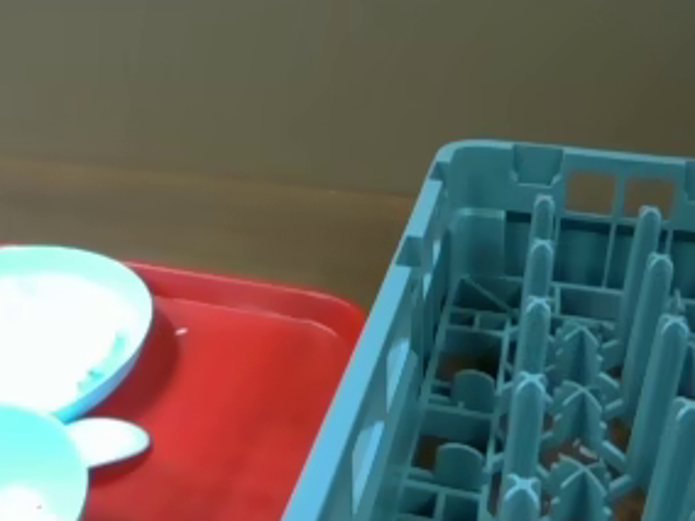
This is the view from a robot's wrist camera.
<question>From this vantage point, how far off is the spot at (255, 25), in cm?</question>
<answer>60.8 cm</answer>
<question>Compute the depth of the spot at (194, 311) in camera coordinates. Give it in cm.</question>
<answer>47.6 cm</answer>
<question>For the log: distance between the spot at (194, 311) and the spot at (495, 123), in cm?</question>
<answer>27.5 cm</answer>
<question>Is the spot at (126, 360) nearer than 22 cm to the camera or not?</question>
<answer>no</answer>
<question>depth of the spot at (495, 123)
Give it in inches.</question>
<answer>23.7 in</answer>
